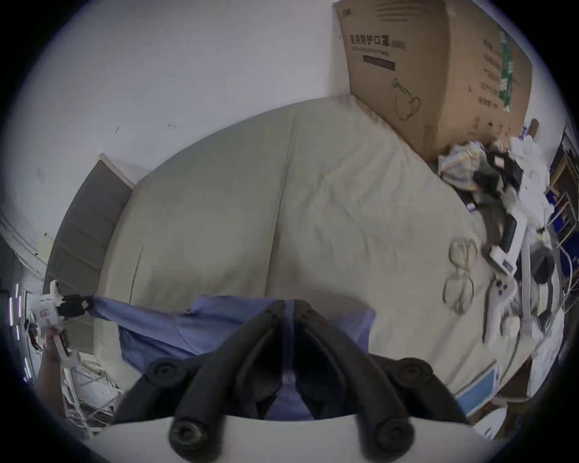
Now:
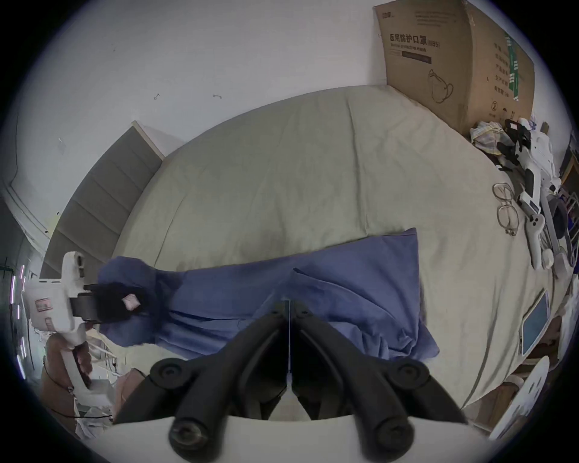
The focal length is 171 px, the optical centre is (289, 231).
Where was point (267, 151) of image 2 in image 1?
[202, 206]
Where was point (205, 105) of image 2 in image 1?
[163, 134]
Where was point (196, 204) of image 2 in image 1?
[150, 261]
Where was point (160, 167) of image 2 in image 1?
[130, 196]
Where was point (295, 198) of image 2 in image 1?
[213, 274]
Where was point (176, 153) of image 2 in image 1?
[143, 182]
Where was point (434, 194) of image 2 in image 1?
[352, 275]
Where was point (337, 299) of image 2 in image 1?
hidden
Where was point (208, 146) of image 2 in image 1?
[164, 185]
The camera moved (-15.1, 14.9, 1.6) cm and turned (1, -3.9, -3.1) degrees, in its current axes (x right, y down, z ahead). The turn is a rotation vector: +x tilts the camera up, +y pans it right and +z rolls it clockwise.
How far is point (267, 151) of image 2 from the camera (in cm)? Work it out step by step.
In image 1: (202, 206)
Lens distortion: too large to triangulate
Depth by eye ≈ 44.5 cm
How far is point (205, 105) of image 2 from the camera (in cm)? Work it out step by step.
In image 1: (163, 134)
Lens distortion: too large to triangulate
Depth by eye ≈ 72.4 cm
